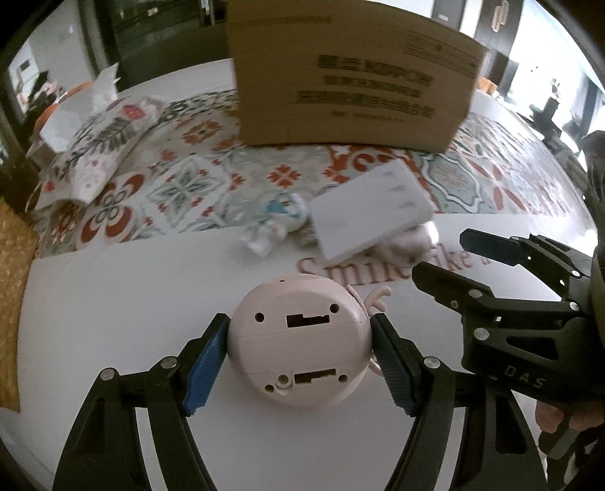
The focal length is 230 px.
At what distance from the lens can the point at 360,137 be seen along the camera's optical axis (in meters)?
0.202

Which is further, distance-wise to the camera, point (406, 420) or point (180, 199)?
point (180, 199)

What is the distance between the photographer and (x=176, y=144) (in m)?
0.223

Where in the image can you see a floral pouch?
(98, 151)

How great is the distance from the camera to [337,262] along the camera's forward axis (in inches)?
5.60

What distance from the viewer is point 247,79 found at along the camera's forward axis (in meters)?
0.142

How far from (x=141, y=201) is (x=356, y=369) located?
22.4 centimetres

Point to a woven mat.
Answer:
[11, 283]

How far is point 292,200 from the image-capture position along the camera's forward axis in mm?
146

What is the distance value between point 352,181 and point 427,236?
6.2cm

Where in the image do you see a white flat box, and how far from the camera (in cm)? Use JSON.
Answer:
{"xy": [371, 212], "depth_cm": 13.6}

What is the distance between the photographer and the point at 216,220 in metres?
0.170

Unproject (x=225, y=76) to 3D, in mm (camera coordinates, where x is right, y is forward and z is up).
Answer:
(-149, 341, 360)

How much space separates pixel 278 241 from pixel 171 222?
9.7cm

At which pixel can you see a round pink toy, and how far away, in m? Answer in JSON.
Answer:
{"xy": [299, 340], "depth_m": 0.098}

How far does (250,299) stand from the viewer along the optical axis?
0.341 feet

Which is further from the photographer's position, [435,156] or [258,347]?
[435,156]

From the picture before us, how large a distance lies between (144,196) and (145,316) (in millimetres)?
122

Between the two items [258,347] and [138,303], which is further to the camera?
[138,303]

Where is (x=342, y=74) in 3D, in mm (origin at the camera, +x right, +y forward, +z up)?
(34, 141, 146)

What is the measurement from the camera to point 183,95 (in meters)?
0.304
